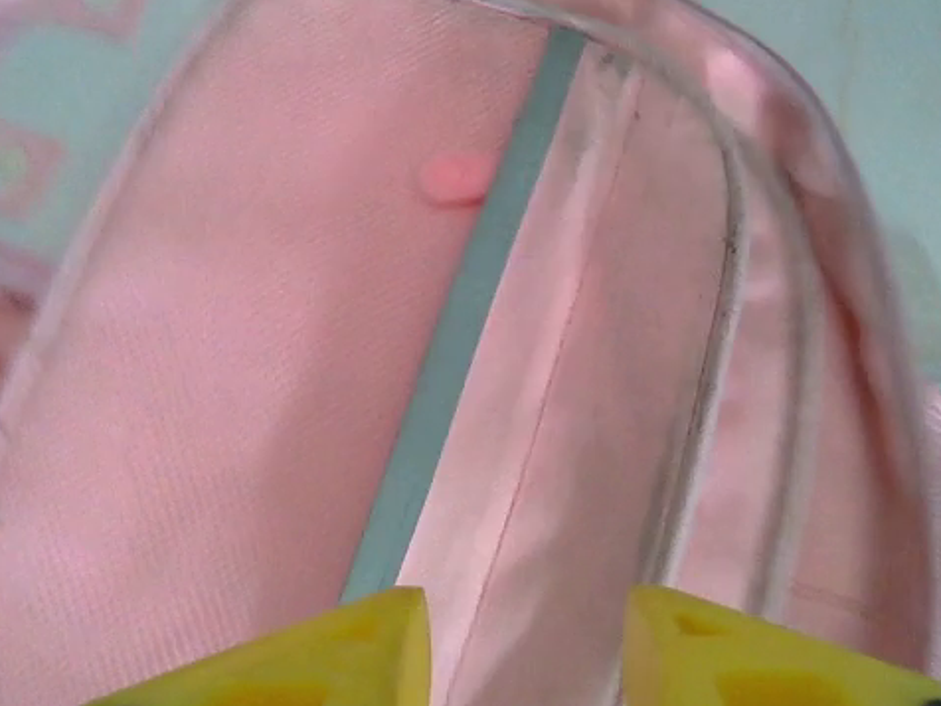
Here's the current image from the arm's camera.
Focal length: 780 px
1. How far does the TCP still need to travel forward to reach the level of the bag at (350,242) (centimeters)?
12.3 centimetres
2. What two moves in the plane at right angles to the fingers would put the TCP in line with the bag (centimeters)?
left 4.5 centimetres, up 0.7 centimetres
